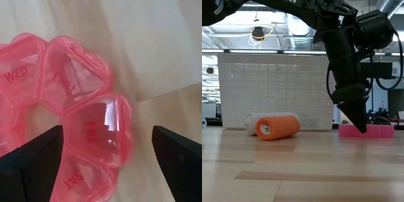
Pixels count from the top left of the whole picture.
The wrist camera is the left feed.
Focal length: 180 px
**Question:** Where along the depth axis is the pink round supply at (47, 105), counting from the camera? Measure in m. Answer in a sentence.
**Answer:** Looking through the camera, the pink round supply at (47, 105) is about 0.118 m away.

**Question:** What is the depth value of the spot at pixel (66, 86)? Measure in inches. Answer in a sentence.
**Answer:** The depth of the spot at pixel (66, 86) is 4.5 in.

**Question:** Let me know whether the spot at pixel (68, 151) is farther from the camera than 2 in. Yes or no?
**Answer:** Yes.

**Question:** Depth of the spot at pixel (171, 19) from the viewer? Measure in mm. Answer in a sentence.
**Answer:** Seen from the camera, the spot at pixel (171, 19) lies at a depth of 108 mm.

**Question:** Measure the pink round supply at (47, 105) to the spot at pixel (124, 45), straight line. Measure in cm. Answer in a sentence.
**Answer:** As the crow flies, the pink round supply at (47, 105) to the spot at pixel (124, 45) is 6.3 cm.

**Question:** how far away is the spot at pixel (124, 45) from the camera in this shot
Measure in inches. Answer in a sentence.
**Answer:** In camera coordinates, the spot at pixel (124, 45) has a depth of 4.5 in.

